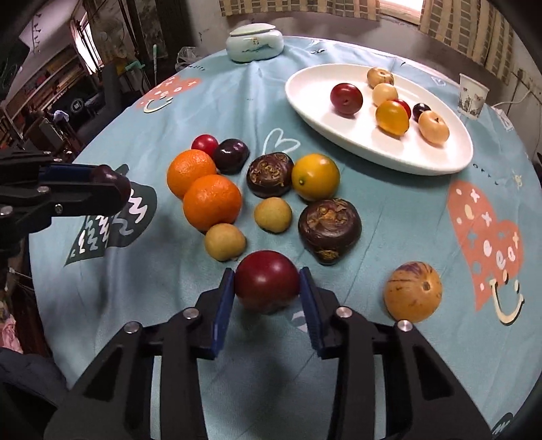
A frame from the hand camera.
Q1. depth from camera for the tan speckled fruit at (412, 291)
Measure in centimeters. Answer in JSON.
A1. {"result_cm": 9.5}

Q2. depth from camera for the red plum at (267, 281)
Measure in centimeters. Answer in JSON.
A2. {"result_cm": 11.1}

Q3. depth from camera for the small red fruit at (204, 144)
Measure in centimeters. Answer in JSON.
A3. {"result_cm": 18.9}

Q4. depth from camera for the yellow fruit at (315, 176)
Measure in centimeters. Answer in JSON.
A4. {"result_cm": 14.3}

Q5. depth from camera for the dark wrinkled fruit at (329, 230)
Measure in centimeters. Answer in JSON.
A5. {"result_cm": 13.1}

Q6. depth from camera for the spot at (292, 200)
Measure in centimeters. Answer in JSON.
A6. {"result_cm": 17.0}

